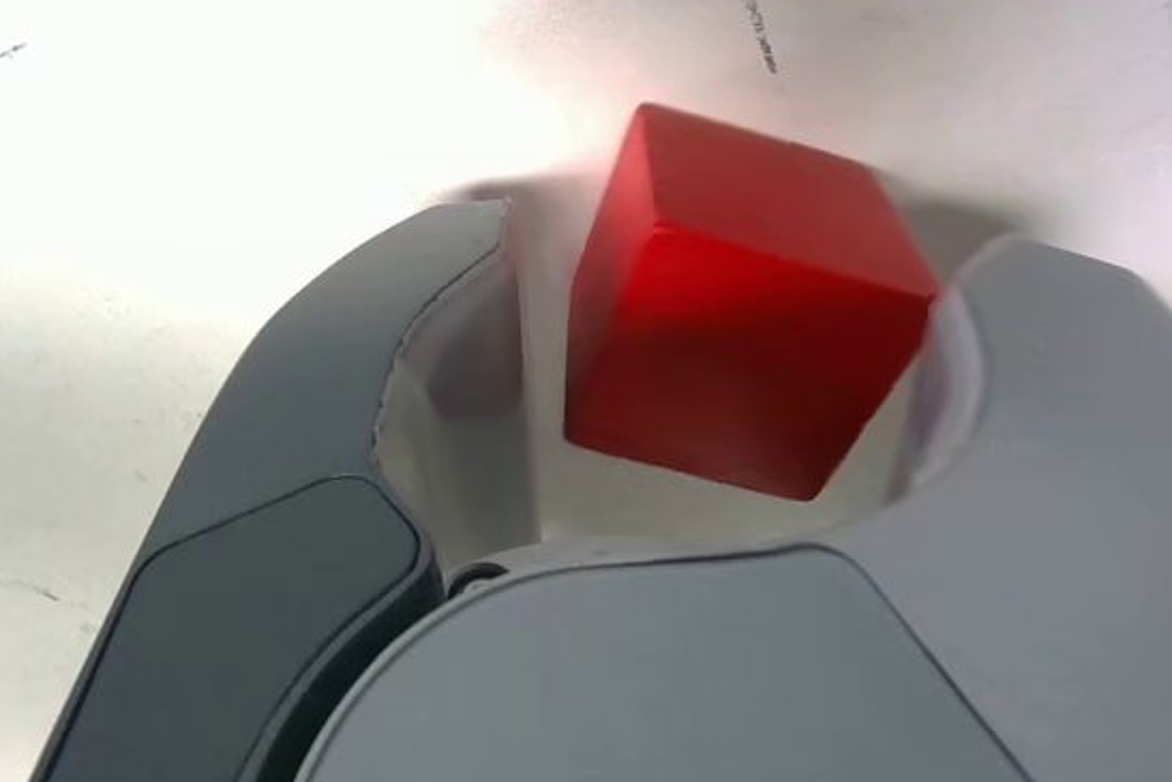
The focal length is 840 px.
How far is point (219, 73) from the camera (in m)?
0.14
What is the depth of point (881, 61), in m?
0.13
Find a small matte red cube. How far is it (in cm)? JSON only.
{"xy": [746, 301], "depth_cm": 10.2}
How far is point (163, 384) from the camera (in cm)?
17.8
